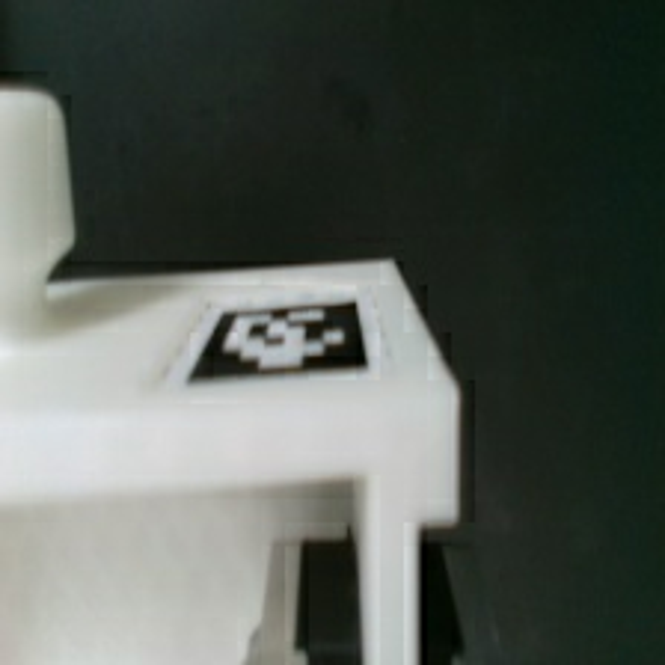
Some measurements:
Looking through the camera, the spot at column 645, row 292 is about 14 cm away.
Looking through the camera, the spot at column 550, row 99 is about 13 cm away.
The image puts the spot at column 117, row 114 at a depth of 13 cm.
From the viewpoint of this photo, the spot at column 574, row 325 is 14 cm away.
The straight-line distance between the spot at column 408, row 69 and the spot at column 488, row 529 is 9 cm.
